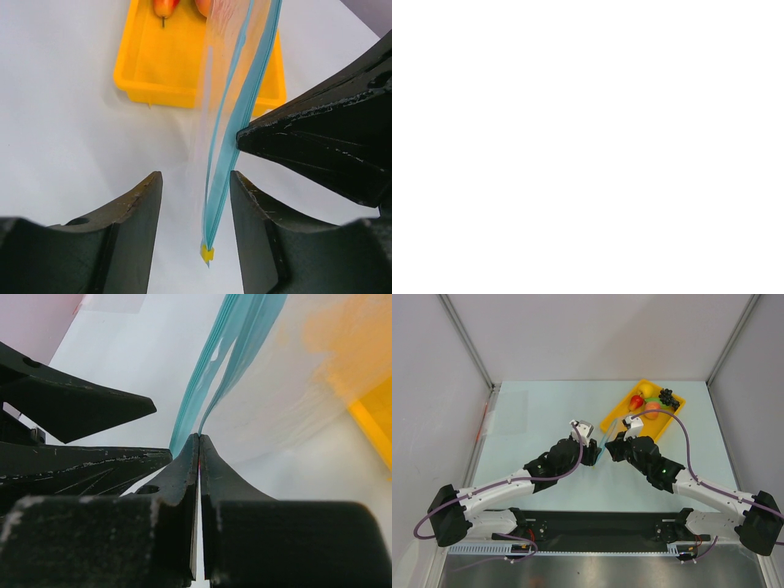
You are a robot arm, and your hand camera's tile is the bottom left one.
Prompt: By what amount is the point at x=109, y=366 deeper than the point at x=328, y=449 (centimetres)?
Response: 23.1 centimetres

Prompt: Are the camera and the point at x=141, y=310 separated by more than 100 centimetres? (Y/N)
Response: N

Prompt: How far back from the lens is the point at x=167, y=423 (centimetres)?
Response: 43.4 centimetres

